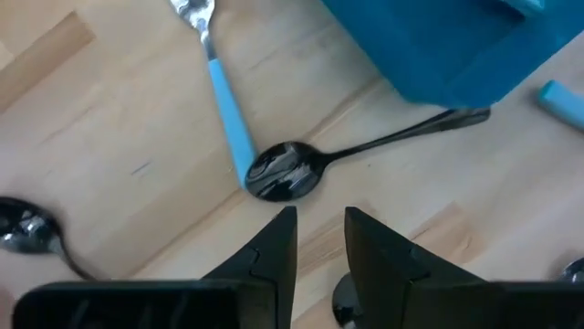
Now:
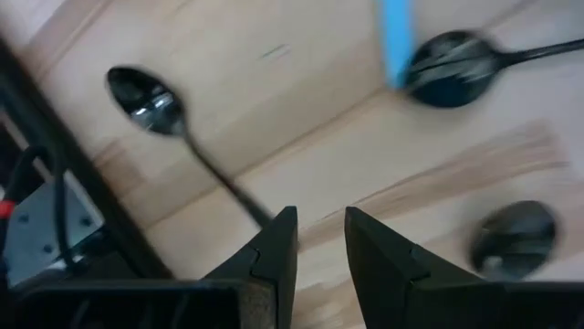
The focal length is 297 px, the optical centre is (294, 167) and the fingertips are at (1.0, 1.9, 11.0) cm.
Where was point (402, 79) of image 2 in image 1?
[245, 184]
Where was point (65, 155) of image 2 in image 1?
out of view
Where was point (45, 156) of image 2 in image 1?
out of view
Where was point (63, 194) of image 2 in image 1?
out of view
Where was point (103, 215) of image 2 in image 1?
out of view
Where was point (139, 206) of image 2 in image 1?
out of view
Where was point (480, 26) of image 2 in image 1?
[301, 136]
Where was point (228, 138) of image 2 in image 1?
[108, 248]
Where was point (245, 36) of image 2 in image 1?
[115, 157]
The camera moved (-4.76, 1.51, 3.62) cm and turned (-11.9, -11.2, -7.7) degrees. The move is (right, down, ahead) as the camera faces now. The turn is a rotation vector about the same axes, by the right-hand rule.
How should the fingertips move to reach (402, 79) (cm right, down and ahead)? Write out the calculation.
Match in image 1: (245, 184)
Lens distortion: small
Corrected for the turn = (245, 184) rotated by (11.9, 11.2, 7.7) degrees = (306, 119)
Disparity in x = 306 − 402 = -96 px
Pixels from centre = 306 − 294 = 12 px
Depth = (focal length × move right − pixels from centre × move ahead) ÷ disparity = (297 × (-4.76) − 12 × 3.62) ÷ (-96) = (-1413.72 − 43.44) ÷ (-96) = -1457.16 ÷ (-96) = 15.2 cm
Right of the camera = (x − centre x) × depth ÷ focal length = (402 − 294) × 15.2 ÷ 297 = 5.5 cm
Down from the camera = (y − centre y) × depth ÷ focal length = (79 − 167) × 15.2 ÷ 297 = -4.5 cm
From the fingertips = (right, down, depth) − fingertips = (5.5, -4.5, 15.2) − (1.0, 1.9, 11.0) = (4.5, -6.4, 4.2) cm
Between the fingers? no
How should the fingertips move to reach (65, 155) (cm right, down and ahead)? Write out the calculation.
Match in image 1: out of view, so can't triangulate
Estimated depth ≈ 21.9 cm
Right of the camera ≈ -17.2 cm
Down from the camera ≈ -0.9 cm
From the fingertips = (right, down, depth) − fingertips = (-17.2, -0.9, 21.9) − (1.0, 1.9, 11.0) = (-18.2, -2.8, 10.9) cm
Between the fingers? no
